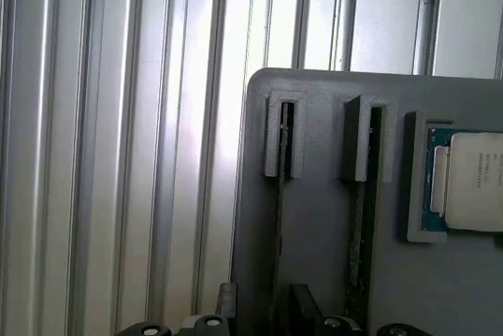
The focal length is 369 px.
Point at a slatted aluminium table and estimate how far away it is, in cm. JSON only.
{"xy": [76, 189], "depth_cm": 17.9}
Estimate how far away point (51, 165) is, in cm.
17.9
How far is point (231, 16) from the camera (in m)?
0.175
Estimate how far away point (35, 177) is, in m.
0.179
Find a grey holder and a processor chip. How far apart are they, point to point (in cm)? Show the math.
Grey holder: at (460, 291), depth: about 17.1 cm
Processor chip: at (487, 180), depth: about 15.6 cm
Gap across the image: about 5.2 cm
Depth gap = 17.1 - 15.6 = 1.5 cm
Total distance = sqrt(gap across the image^2 + depth gap^2) = sqrt(5.2^2 + 1.5^2) = 5.4 cm
